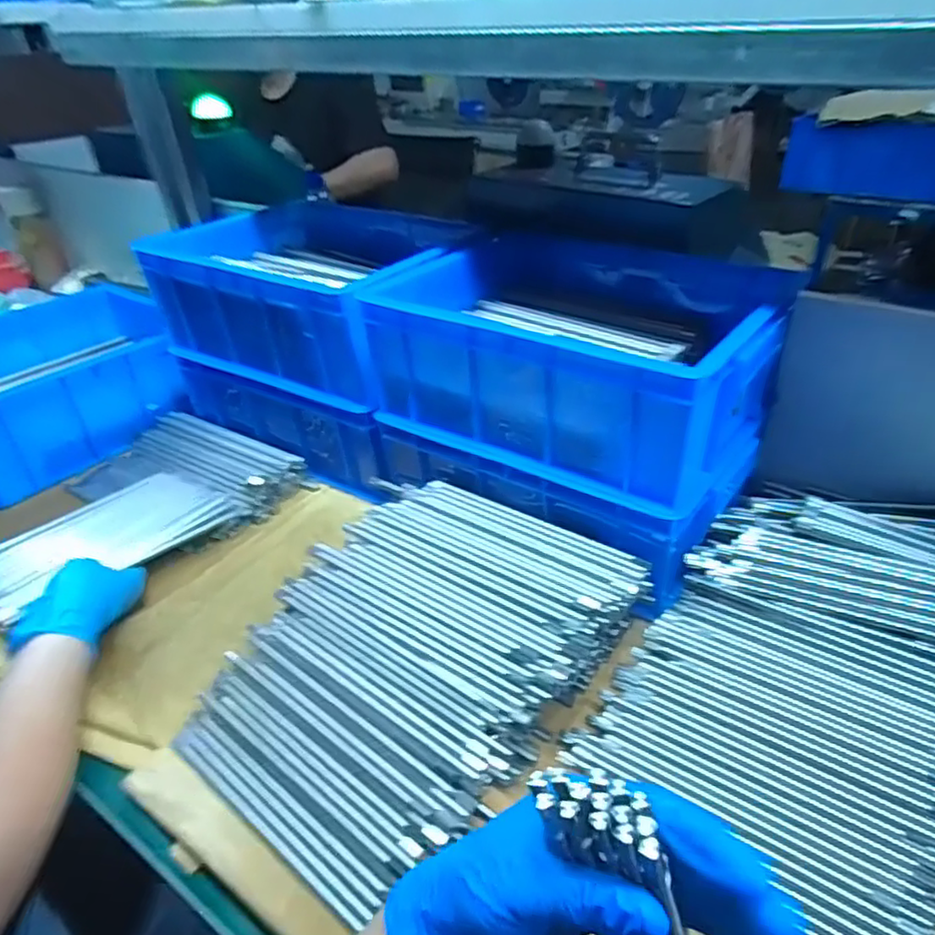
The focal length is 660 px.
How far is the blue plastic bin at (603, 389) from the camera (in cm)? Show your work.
Edge pixels: (361, 315), (774, 377)
Actual size ≈ 40.8 cm
Size in the image = sqrt((774 - 361)^2 + (377 - 315)^2) = 418 px
Distance = focal length * actual size / size in the image = 660 * 40.8 / 418 = 64.4 cm
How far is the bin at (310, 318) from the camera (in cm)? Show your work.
Edge pixels: (134, 252), (474, 234)
Actual size ≈ 41.4 cm
Size in the image = sqrt((474 - 134)^2 + (252 - 234)^2) = 340 px
Distance = focal length * actual size / size in the image = 660 * 41.4 / 340 = 80.4 cm
